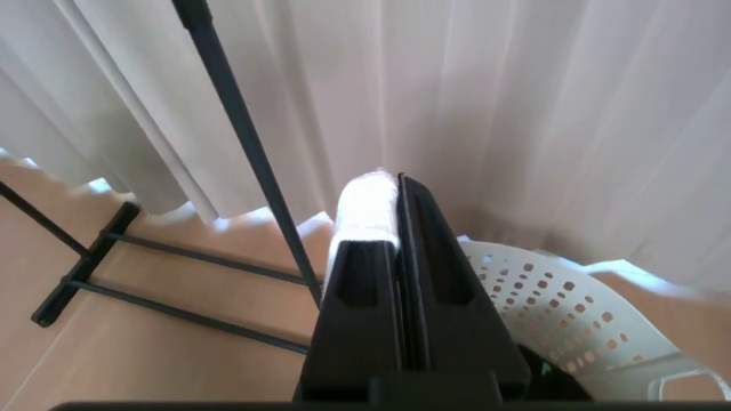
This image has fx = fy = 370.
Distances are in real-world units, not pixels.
How far would I have to move to get from the spot at pixel (149, 121) to the spot at pixel (39, 70) in a straight line? Answer in a sentence.
The straight-line distance between the spot at pixel (149, 121) and the spot at pixel (39, 70) is 248 mm.

What's the distance from my viewpoint to the spot at pixel (194, 392)? Answer in a sentence.
From the viewpoint of this photo, the spot at pixel (194, 392) is 854 mm away.

Can you tell how far the spot at pixel (157, 153) is from the camera? Answer in a sentence.
The distance from the camera to the spot at pixel (157, 153) is 1019 mm.

What's the distance to the spot at pixel (149, 121) from the camera position? Answer in a sentence.
From the viewpoint of this photo, the spot at pixel (149, 121) is 846 mm away.

The spot at pixel (151, 248) and the spot at pixel (496, 292): distance? Answer in a sentence.
The actual distance between the spot at pixel (151, 248) and the spot at pixel (496, 292) is close to 989 mm.

